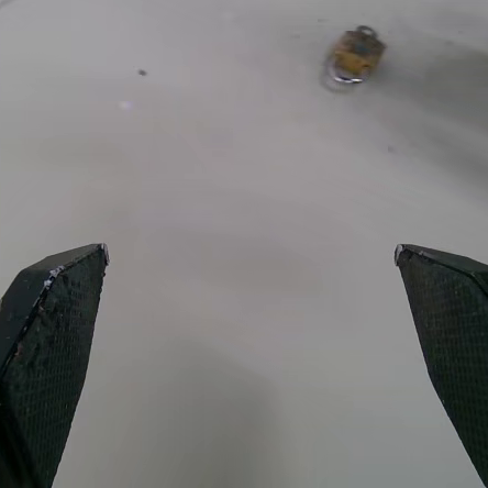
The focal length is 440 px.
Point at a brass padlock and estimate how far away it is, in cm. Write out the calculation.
Position in the image: (355, 56)
Edge pixels: (337, 44), (373, 70)
Span in pixels = sqrt((373 - 337)**2 + (70 - 44)**2) = 44 px
True span ~ 2.3 cm
Depth = focal length * true span / span in pixels = 440 * 2.3 / 44 = 23.0 cm
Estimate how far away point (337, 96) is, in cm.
20.4
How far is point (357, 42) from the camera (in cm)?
22.6
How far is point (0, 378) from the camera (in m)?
0.056
